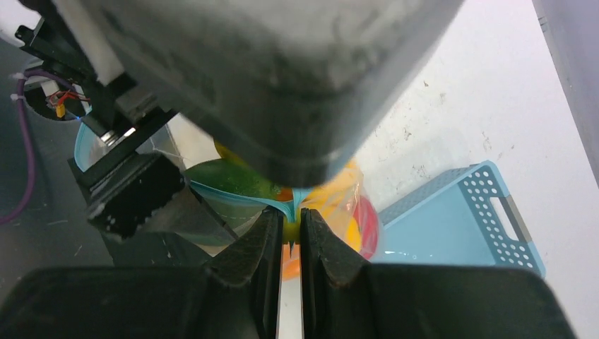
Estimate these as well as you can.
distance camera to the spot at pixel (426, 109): 21 in
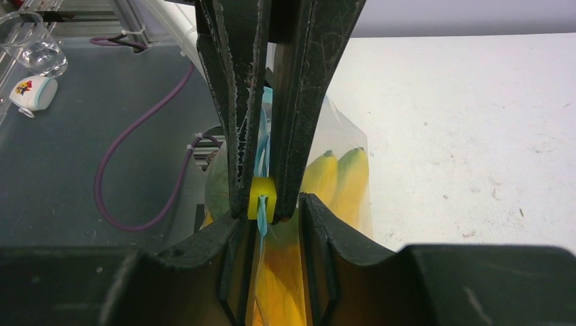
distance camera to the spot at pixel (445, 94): 21 in
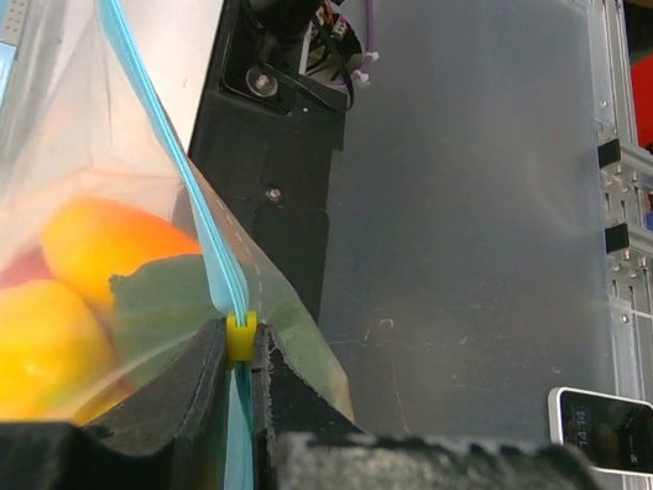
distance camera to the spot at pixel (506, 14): 29 in
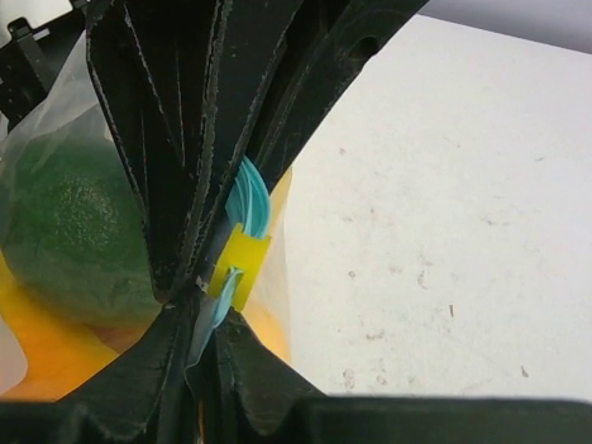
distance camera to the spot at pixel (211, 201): 5 in
